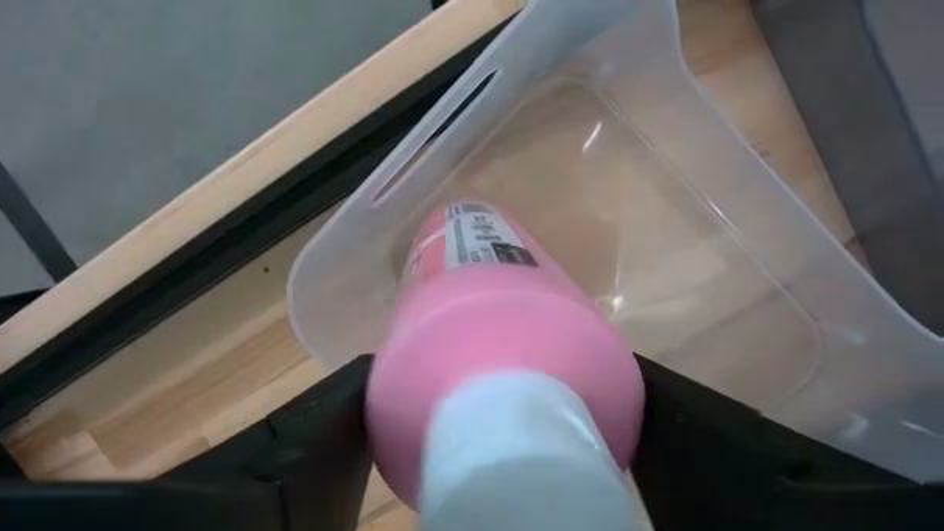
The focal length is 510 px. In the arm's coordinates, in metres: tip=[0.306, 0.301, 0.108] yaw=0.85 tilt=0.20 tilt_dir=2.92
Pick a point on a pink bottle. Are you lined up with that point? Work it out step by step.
Pink bottle: at (505, 394)
Where the gripper would land: (496, 372)
Gap right in the picture ≈ 0.001 m
Gap up in the picture ≈ 0.011 m (measured in the arm's xy plane; from this camera angle, the point appears below the landing spot)
Picture right, in the arm's axes = (cos(yaw), sin(yaw)) = (cos(0.85), sin(0.85)) = (0.660, 0.751)
Picture up, in the arm's axes = (-sin(yaw), cos(yaw)) = (-0.751, 0.660)
Move = gap right * picture right + gap up * picture up = 0.001 * (0.660, 0.751) + 0.011 * (-0.751, 0.660) = (-0.008, 0.008) m
Goal = tip + move = (0.306, 0.301) + (-0.008, 0.008) = (0.298, 0.309) m
Distance to move = sqrt((-0.008)^2 + 0.008^2) = 0.011 m
Lined up (within 0.02 m)? 0.011 < 0.02, so yes
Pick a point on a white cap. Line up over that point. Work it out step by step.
White cap: at (527, 500)
Where the gripper would land: (496, 372)
Gap right in the picture ≈ 0.004 m
Gap up in the picture ≈ 0.005 m (measured in the arm's xy plane; from this camera angle, the point appears below the landing spot)
Picture right, in the arm's axes = (cos(yaw), sin(yaw)) = (cos(0.85), sin(0.85)) = (0.660, 0.751)
Picture up, in the arm's axes = (-sin(yaw), cos(yaw)) = (-0.751, 0.660)
Move = gap right * picture right + gap up * picture up = 0.004 * (0.660, 0.751) + 0.005 * (-0.751, 0.660) = (-0.001, 0.006) m
Goal = tip + move = (0.306, 0.301) + (-0.001, 0.006) = (0.305, 0.307) m
Distance to move = sqrt((-0.001)^2 + 0.006^2) = 0.006 m
Already lined up (within 0.02 m)? 0.006 < 0.02, so yes
